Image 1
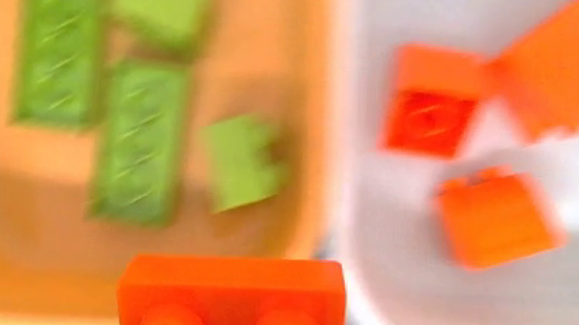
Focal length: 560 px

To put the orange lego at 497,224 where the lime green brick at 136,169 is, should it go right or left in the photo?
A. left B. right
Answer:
A. left
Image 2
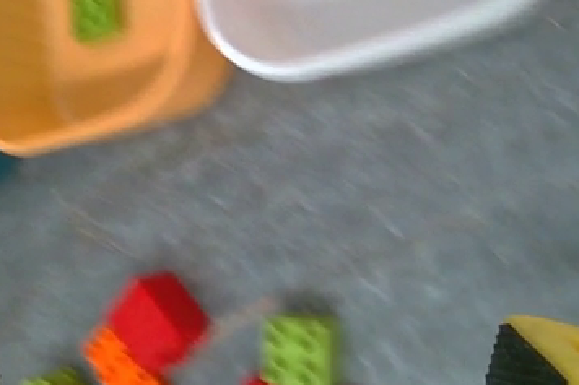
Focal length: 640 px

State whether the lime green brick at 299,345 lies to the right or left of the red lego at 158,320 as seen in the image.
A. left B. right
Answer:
B. right
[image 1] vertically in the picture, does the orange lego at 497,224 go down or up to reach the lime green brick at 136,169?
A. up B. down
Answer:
A. up
